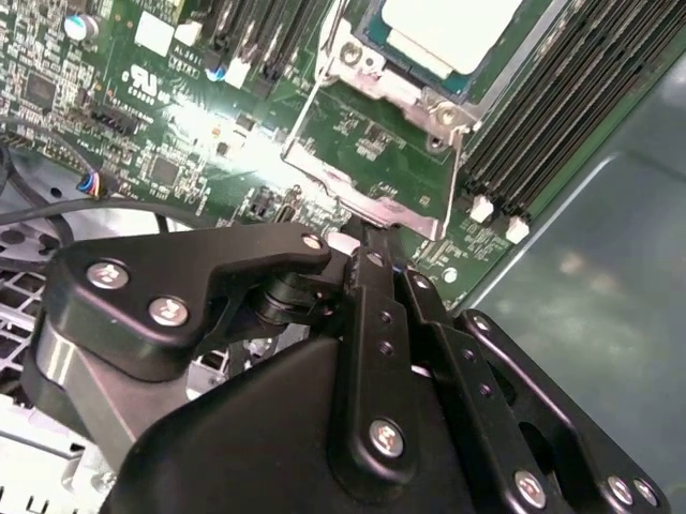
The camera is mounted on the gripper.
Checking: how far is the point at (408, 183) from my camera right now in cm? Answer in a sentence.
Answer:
In camera coordinates, the point at (408, 183) has a depth of 19.8 centimetres.
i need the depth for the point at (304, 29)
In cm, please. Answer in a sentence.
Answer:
The point at (304, 29) has a depth from the camera of 16.7 centimetres.
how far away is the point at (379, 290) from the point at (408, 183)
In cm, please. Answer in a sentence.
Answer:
Measured in 3D, the distance from the point at (408, 183) to the point at (379, 290) is 10.0 centimetres.
